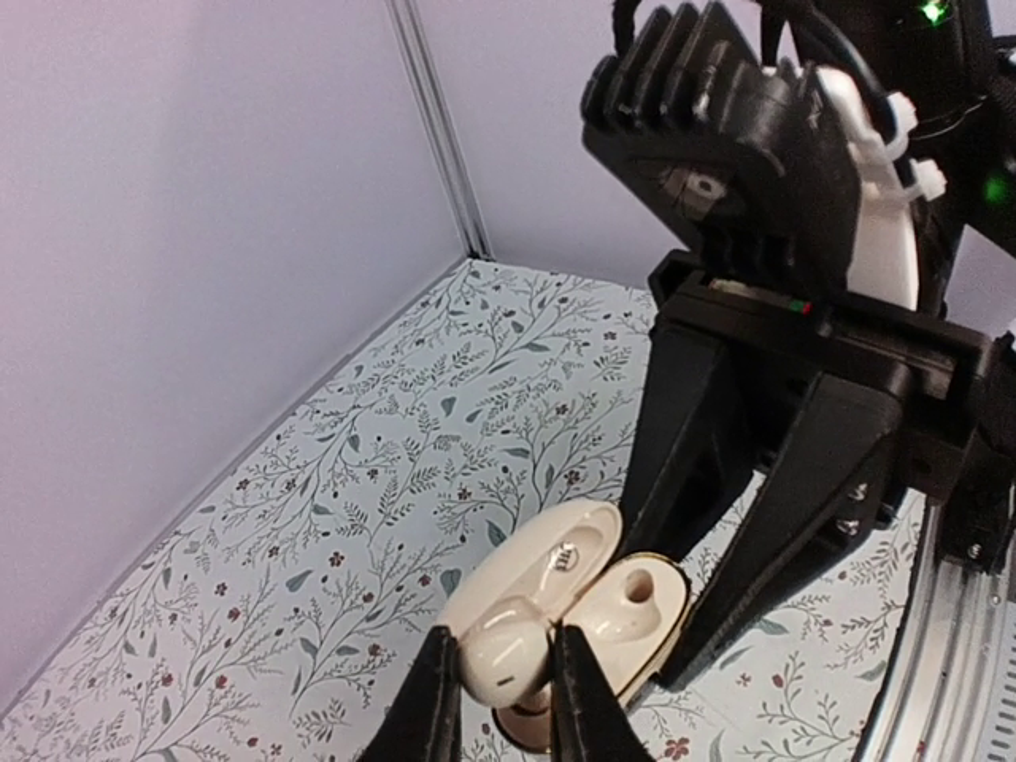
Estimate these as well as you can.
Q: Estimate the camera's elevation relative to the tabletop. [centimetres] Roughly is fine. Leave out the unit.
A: 41
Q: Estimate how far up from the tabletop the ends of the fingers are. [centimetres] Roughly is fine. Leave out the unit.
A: 31
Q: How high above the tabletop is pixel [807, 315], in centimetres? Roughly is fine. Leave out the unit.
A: 33
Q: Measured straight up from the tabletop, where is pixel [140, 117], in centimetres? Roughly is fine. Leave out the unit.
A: 41
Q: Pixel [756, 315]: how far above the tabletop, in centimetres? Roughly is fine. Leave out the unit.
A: 32
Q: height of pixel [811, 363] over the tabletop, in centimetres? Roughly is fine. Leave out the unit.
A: 32
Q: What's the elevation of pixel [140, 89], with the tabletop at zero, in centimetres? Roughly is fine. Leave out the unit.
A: 44
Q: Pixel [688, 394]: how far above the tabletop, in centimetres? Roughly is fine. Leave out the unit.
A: 31
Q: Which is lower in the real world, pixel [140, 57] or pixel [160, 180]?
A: pixel [160, 180]
